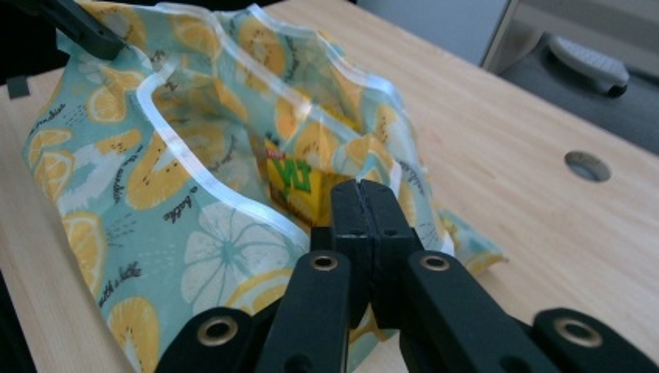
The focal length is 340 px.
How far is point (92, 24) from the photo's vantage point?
0.211 m

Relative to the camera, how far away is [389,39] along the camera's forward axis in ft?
1.811

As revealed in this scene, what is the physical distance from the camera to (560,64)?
1656 mm

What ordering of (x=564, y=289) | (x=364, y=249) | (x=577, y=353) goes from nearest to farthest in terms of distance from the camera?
1. (x=577, y=353)
2. (x=364, y=249)
3. (x=564, y=289)

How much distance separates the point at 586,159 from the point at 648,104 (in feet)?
5.171

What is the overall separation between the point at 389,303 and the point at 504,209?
304 millimetres

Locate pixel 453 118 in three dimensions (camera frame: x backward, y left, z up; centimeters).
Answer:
(-42.6, -15.7, 8.5)

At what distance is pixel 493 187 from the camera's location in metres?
0.356

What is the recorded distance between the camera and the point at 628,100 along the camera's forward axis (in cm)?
149.0

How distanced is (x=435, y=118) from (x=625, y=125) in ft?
4.771

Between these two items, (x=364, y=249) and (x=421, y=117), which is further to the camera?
(x=421, y=117)

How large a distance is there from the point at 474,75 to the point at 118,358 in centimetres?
53.0

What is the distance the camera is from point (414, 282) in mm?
66

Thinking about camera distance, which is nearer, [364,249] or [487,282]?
[364,249]

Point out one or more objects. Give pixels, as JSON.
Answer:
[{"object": "yellow packet", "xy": [291, 182]}, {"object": "cloth", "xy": [157, 177]}]

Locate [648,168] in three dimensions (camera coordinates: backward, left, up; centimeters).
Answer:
(-39.0, -37.2, 2.0)

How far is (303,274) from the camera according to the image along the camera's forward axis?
0.222ft

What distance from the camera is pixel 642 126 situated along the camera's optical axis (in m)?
1.375
